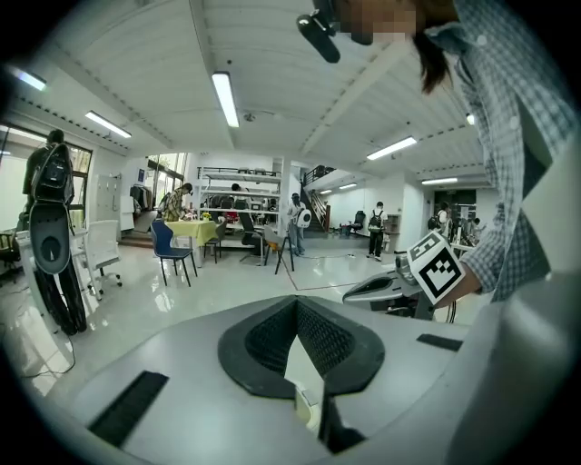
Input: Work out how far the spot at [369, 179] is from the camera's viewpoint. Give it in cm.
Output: about 479.7 centimetres
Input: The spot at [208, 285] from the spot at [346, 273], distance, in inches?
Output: about 86.9 inches
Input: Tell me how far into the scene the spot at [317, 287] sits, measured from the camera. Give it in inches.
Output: about 72.0 inches
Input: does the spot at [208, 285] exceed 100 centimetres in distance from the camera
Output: yes
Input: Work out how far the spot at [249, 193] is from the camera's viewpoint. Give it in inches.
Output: about 117.3 inches
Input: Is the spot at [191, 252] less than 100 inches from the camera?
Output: yes
